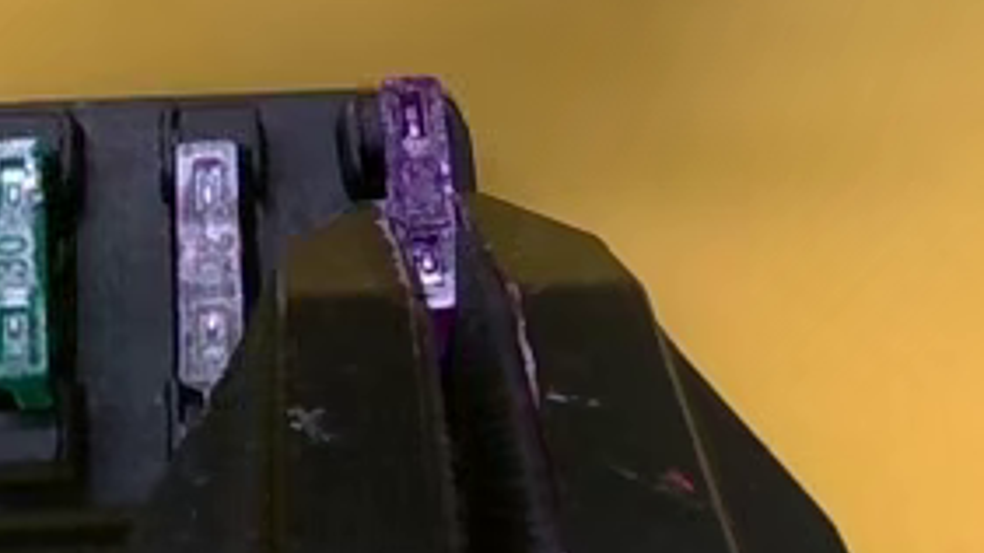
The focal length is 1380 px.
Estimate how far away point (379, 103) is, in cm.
11.0
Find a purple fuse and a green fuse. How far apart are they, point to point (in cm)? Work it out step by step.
Purple fuse: pixel (414, 110), depth ≈ 10.7 cm
Green fuse: pixel (15, 236), depth ≈ 9.9 cm
Gap in the image plane ≈ 3.1 cm
Depth gap = 10.7 - 9.9 = 0.8 cm
Distance = √(gap in the image plane² + depth gap²) = √(3.1² + 0.8²) = 3.2 cm
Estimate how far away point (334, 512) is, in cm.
6.4
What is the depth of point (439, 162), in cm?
10.4
